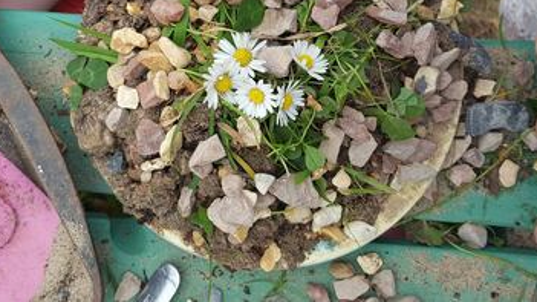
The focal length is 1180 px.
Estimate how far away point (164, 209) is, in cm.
72.0
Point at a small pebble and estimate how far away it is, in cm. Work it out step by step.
Location: (496, 117)
Endpoints: (465, 118), (530, 115)
Size in the image = sqrt((530 - 465)^2 + (118 - 115)^2) = 65 px
Actual size ≈ 4.2 cm
Distance from the camera = focal length * actual size / size in the image = 1180 * 4.2 / 65 = 76.2 cm
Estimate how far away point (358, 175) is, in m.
0.708
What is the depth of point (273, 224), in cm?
71.9
